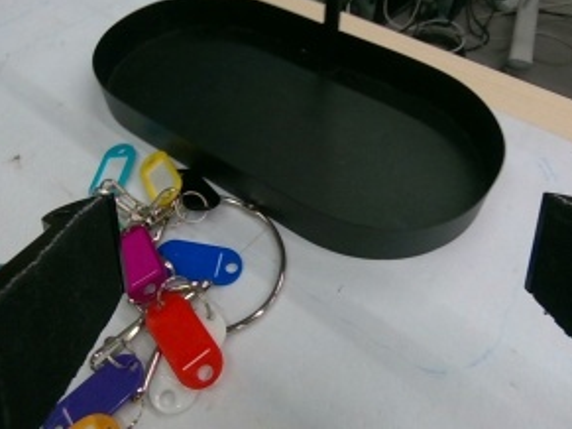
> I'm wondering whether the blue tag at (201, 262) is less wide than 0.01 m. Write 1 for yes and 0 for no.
0
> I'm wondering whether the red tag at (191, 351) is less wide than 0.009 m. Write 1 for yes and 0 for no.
0
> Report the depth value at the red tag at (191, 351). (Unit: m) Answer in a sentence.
In camera coordinates, the red tag at (191, 351) has a depth of 0.188 m.
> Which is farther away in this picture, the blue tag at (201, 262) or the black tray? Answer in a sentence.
When the blue tag at (201, 262) and the black tray are compared by camera distance, the farther is the black tray.
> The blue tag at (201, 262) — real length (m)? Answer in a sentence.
At its longest, the blue tag at (201, 262) measures roughly 0.041 m.
